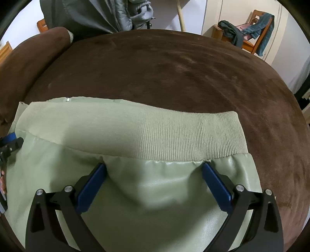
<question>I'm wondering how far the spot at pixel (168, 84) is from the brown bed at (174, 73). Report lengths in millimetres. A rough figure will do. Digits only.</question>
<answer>30</answer>
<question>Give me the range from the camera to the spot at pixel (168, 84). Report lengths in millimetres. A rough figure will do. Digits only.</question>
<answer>168</answer>
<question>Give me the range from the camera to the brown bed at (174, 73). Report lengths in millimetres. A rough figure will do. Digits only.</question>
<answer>180</answer>
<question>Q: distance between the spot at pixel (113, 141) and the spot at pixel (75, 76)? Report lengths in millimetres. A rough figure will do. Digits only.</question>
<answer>201</answer>
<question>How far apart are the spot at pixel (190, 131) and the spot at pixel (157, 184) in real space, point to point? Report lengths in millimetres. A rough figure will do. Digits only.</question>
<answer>66</answer>
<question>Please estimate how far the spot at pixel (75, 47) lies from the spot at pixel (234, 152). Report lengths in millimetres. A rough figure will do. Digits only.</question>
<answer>553</answer>
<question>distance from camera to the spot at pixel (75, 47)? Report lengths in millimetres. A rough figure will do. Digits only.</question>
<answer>304</answer>
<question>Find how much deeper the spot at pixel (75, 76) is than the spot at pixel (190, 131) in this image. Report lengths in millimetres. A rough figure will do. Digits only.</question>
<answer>76</answer>
